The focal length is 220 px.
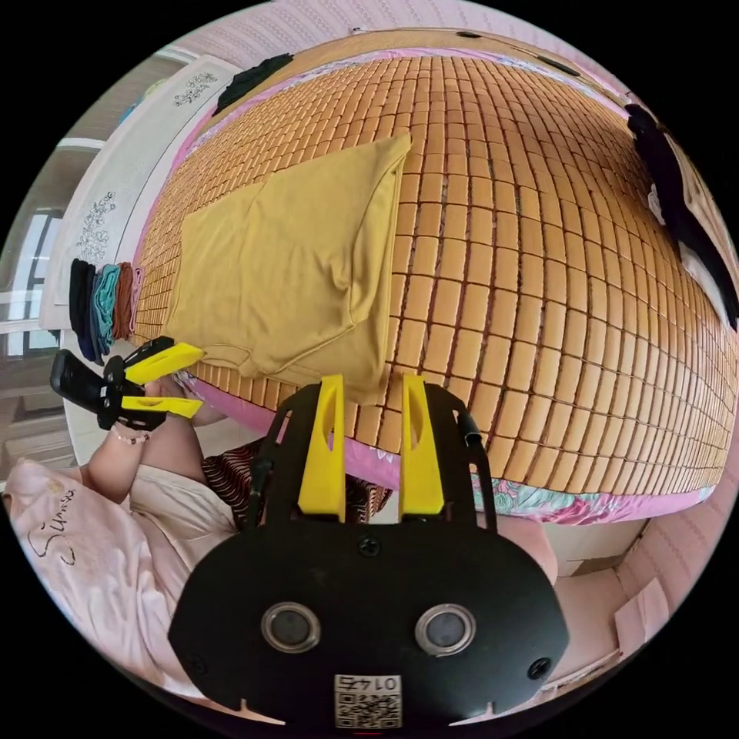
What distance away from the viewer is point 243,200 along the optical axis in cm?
22.1

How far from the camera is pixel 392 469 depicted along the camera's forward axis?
18.3cm

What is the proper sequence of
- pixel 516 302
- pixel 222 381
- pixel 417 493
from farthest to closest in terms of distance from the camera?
pixel 222 381 → pixel 516 302 → pixel 417 493

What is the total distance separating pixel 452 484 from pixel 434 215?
19.3 cm

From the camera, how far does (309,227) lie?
18.5 cm

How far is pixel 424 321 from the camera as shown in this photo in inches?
6.29

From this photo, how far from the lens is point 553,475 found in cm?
13.0

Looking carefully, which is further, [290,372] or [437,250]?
[290,372]

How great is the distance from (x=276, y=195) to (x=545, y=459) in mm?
401

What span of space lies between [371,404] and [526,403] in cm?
12.3

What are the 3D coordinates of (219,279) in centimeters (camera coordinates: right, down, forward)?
(-20.9, -13.4, 23.4)

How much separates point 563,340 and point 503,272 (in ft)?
0.229

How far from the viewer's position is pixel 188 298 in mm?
266

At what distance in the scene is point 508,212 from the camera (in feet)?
0.416

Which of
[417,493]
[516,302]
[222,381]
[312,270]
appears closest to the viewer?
[417,493]

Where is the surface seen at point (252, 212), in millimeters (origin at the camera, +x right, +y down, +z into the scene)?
(-161, -222, 214)

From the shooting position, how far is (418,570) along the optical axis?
0.125 feet

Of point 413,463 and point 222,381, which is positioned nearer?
point 413,463

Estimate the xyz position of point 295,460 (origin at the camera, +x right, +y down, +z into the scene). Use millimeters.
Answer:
(-27, 30, 71)

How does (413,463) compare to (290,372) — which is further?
(290,372)

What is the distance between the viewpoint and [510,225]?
0.418ft

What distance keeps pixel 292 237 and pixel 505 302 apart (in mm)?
212

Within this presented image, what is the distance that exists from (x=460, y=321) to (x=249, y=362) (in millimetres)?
216
